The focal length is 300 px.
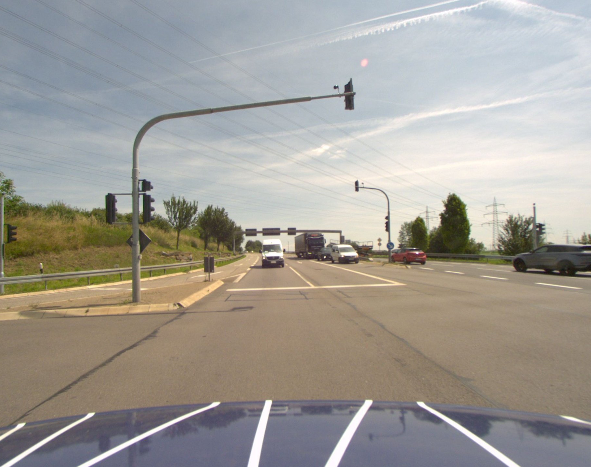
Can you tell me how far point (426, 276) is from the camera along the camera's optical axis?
16.0m

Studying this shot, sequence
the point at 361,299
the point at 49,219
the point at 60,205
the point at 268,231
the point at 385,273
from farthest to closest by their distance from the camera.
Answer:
the point at 268,231
the point at 60,205
the point at 49,219
the point at 385,273
the point at 361,299

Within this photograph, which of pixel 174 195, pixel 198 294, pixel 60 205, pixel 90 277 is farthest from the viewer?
pixel 174 195

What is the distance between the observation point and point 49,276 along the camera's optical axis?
13.2 m

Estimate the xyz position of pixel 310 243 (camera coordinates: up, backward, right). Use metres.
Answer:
(-1.52, -43.96, 1.94)

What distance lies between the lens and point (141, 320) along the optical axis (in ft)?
22.7

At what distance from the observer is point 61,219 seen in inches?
919

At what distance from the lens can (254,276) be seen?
1844 cm

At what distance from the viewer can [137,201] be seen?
26.8 feet

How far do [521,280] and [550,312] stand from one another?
8638 mm

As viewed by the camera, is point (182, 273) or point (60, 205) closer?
point (182, 273)

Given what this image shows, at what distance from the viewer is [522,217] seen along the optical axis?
116 feet

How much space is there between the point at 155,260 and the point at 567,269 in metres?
27.0

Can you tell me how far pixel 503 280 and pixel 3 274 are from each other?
2526 centimetres

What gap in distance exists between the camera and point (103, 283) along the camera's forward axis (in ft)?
51.7

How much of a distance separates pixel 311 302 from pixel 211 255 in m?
34.0

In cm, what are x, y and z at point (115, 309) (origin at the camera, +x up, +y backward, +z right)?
(-212, -772, -507)

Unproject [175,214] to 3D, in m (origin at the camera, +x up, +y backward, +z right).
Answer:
(1.94, -29.65, -12.52)

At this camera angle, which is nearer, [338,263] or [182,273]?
[182,273]

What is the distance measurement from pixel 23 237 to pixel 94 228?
18.1ft

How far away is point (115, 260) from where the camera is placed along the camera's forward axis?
2059 centimetres

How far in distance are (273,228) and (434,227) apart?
42.8 m

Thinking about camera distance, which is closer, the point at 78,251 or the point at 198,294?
the point at 198,294
